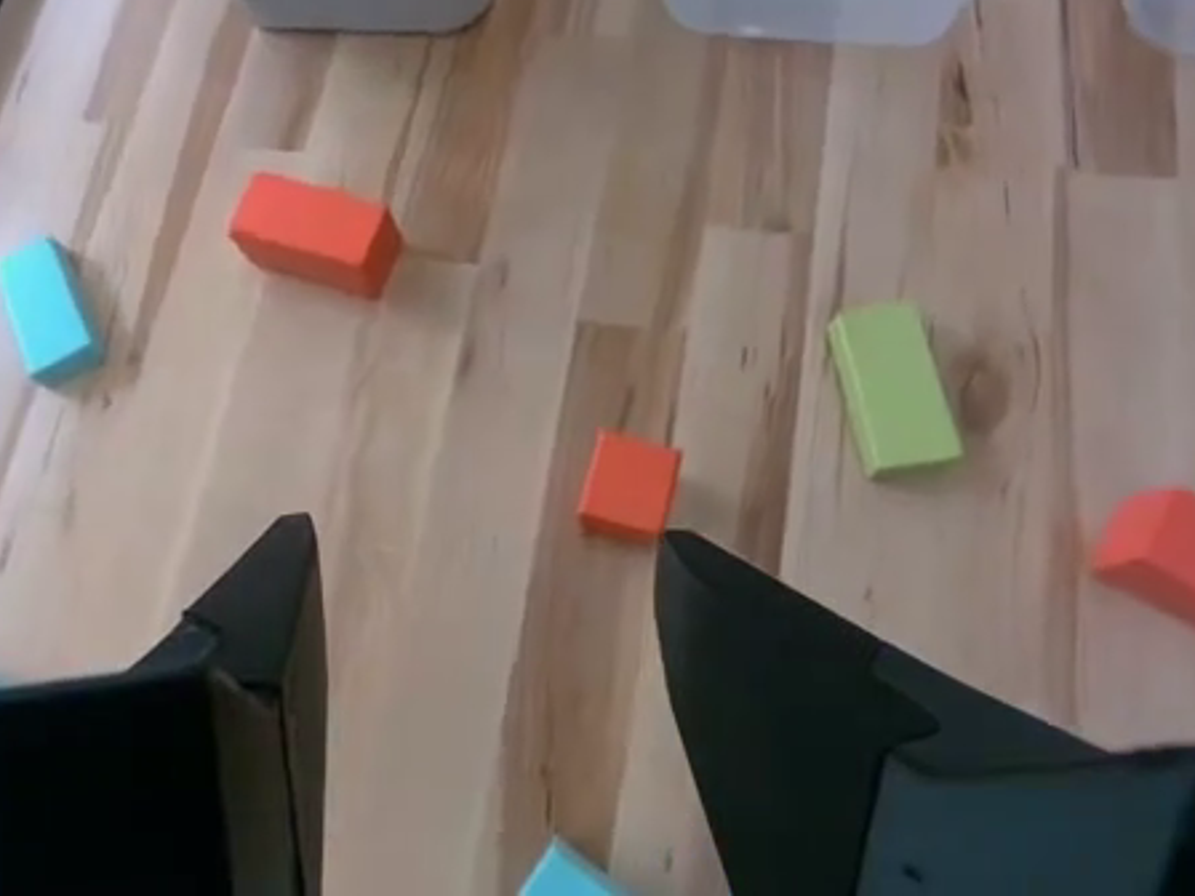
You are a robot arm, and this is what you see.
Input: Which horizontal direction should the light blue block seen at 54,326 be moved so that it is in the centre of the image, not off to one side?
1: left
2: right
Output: 2
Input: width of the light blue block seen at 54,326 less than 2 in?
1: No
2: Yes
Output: 2
